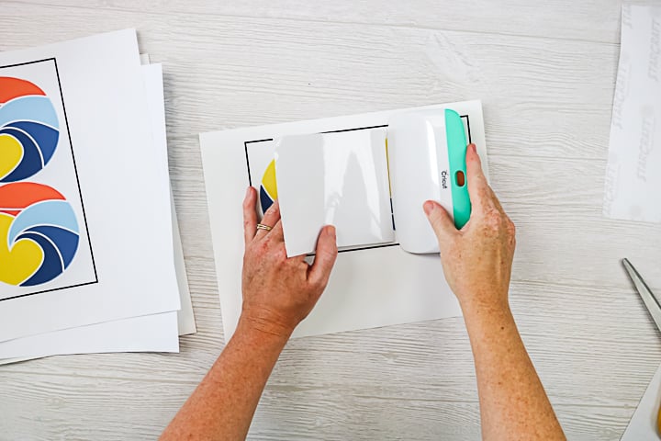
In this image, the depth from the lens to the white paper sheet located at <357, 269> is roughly 0.774 meters.
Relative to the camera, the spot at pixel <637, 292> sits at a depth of 0.791 meters.
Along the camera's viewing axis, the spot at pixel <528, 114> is 0.782 meters out.
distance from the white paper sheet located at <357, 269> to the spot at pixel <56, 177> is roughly 0.308 meters
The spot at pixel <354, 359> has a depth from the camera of 0.777 meters.
